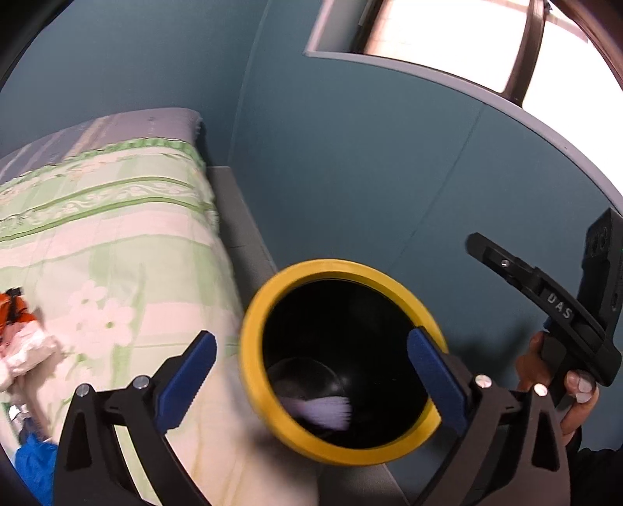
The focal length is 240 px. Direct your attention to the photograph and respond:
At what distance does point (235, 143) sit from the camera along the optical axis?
1432mm

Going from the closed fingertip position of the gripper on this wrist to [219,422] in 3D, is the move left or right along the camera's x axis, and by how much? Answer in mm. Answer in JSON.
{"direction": "left", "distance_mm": 89}

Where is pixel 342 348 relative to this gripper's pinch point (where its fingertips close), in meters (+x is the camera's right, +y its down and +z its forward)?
(0.060, 0.132, 0.321)

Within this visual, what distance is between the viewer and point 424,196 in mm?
397

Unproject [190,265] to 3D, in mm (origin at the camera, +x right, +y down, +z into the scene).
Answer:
(-169, 1, 303)

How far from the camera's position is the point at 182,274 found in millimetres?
284

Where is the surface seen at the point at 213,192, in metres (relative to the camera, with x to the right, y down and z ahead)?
(-0.604, -0.443, 1.345)

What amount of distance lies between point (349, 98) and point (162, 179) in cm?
48.8

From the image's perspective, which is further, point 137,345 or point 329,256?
point 329,256

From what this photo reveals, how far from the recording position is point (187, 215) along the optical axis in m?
0.375

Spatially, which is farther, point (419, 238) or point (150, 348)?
point (419, 238)

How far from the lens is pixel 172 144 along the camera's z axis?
61.7cm

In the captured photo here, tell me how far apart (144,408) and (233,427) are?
7.10 inches

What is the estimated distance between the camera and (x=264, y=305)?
0.855 ft

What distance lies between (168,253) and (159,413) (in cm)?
29.0

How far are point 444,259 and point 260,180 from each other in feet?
3.095

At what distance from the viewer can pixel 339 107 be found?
54.2 centimetres

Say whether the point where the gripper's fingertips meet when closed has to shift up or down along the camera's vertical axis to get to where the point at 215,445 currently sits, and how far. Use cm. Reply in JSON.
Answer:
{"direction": "down", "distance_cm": 13.6}

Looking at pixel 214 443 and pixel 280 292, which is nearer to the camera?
pixel 214 443

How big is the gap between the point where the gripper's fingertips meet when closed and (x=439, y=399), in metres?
0.078

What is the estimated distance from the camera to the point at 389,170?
0.454m

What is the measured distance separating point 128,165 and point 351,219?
57.7 centimetres

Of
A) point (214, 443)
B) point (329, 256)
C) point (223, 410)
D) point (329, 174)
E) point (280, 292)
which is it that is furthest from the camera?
point (329, 256)

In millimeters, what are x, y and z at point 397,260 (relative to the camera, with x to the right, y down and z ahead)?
(178, -9, 478)

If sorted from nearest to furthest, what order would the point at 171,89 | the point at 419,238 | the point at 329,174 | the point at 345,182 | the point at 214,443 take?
the point at 214,443 → the point at 419,238 → the point at 345,182 → the point at 329,174 → the point at 171,89

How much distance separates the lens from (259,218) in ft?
3.815

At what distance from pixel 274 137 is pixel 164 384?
40.43 inches
